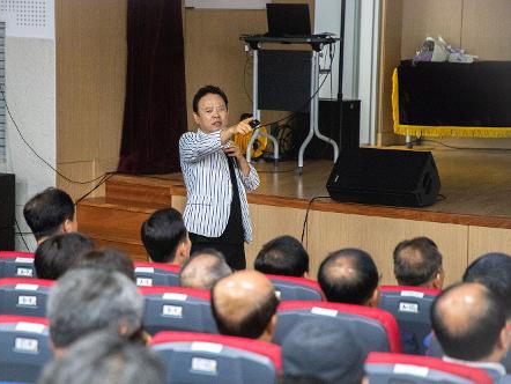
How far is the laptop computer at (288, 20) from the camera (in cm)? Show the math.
Endpoints: (266, 20), (310, 20)
Real size ~ 33.8 cm
Apparent size = 310 - 266 = 44 px
Focal length ~ 1620 px
Distance from the camera = focal length * real size / apparent size = 1620 * 33.8 / 44 = 1244.5 cm
